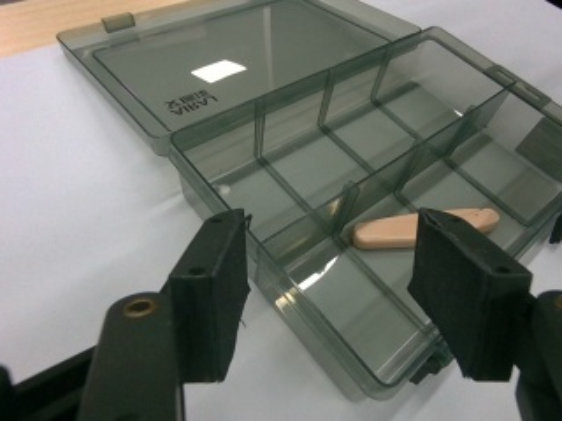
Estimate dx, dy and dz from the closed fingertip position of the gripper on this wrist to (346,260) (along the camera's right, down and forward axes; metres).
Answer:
(0.016, 0.017, 0.072)

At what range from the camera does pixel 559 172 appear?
221mm

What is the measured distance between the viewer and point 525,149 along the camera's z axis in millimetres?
232

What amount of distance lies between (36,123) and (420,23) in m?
0.306

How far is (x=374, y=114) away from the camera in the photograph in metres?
0.248

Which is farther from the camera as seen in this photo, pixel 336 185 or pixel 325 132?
pixel 325 132

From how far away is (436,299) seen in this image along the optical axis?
0.297 ft

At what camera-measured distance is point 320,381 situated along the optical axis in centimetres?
15.4

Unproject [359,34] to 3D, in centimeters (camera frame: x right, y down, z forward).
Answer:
(6.4, -14.3, 30.6)

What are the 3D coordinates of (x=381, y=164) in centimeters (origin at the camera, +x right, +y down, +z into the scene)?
(6.0, -2.8, 22.5)

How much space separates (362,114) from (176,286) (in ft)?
0.671

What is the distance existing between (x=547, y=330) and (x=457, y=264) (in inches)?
0.89

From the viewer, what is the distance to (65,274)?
168mm

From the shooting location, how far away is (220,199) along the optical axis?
0.150 meters

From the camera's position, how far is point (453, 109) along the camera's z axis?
0.854 feet

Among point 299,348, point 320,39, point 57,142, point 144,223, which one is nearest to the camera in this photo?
point 299,348

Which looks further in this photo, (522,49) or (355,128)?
(522,49)

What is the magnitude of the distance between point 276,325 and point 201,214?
0.215ft

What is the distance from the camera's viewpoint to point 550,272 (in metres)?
0.196

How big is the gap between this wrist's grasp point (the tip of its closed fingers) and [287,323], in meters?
0.067

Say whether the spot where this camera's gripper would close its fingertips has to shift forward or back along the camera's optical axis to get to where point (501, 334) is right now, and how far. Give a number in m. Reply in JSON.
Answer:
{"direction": "back", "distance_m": 0.041}

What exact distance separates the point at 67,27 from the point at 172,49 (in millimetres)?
100

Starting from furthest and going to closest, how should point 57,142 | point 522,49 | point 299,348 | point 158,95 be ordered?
point 522,49 > point 158,95 > point 57,142 > point 299,348

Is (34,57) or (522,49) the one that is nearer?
(34,57)

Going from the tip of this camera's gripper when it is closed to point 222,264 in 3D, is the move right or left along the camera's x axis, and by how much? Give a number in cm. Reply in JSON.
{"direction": "left", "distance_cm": 2.8}

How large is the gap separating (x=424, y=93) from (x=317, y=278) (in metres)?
0.168

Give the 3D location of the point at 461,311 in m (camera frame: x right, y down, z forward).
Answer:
(0.038, 0.022, 0.079)
